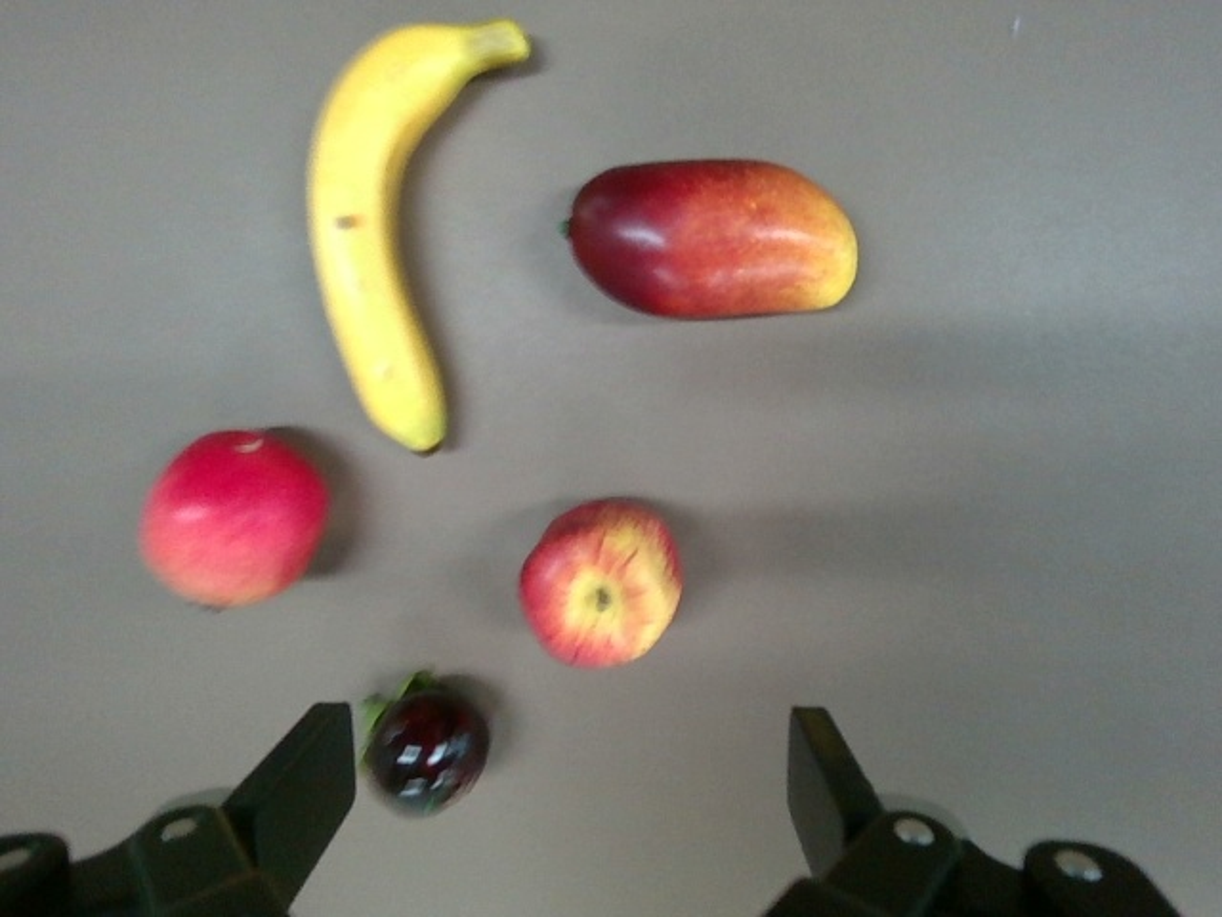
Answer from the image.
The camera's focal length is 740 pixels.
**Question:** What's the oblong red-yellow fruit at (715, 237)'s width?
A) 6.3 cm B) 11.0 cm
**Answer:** A

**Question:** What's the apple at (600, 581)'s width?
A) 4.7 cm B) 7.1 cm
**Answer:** B

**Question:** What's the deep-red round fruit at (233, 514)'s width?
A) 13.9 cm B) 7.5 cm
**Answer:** B

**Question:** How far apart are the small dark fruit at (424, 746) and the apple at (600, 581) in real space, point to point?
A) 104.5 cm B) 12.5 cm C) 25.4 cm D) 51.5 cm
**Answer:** B

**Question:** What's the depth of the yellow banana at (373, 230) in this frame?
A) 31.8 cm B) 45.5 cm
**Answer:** A

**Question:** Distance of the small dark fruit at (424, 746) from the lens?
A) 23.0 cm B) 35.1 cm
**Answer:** B

